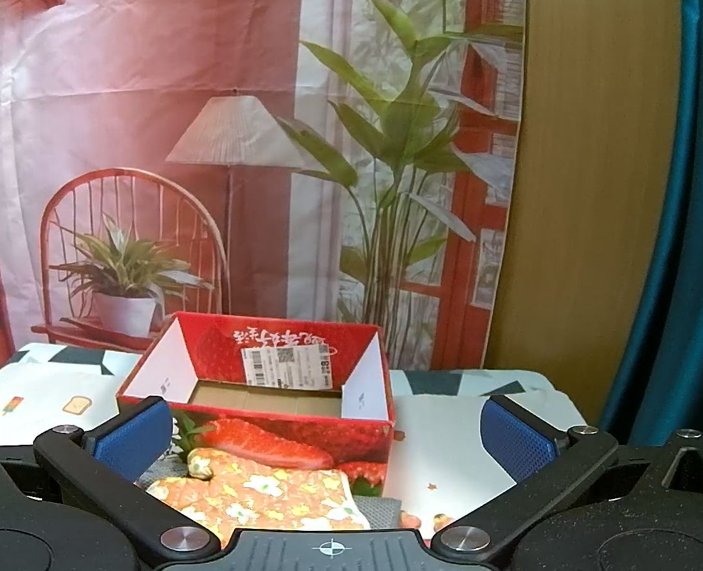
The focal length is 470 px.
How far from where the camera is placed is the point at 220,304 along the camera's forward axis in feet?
2.96

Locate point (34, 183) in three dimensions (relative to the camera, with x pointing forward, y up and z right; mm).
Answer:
(807, 210, -645)

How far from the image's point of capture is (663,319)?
68.8cm

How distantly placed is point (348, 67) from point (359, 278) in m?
0.38

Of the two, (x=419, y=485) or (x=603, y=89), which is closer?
(x=419, y=485)

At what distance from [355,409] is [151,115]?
61.2 centimetres

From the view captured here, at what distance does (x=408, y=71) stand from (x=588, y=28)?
0.34m

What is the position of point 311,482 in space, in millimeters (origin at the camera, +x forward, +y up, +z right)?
(479, -210, -41)

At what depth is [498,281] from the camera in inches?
34.58

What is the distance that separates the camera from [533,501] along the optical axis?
0.07 meters

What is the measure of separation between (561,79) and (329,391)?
65.2 cm

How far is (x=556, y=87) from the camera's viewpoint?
72.1cm

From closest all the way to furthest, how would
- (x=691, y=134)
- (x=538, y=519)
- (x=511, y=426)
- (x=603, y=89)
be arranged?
(x=538, y=519), (x=511, y=426), (x=691, y=134), (x=603, y=89)

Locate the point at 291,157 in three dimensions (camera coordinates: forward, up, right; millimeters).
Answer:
(800, 220, -102)

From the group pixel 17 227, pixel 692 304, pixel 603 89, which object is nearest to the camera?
pixel 692 304

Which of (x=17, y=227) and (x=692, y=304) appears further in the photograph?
(x=17, y=227)

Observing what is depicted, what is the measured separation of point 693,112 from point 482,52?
0.37 m

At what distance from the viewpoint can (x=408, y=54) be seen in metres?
0.73

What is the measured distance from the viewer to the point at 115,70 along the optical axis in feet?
2.40

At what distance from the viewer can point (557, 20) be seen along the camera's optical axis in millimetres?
676

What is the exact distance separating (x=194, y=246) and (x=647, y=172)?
0.84 metres

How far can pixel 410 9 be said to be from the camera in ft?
2.31

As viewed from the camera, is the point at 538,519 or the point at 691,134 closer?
the point at 538,519
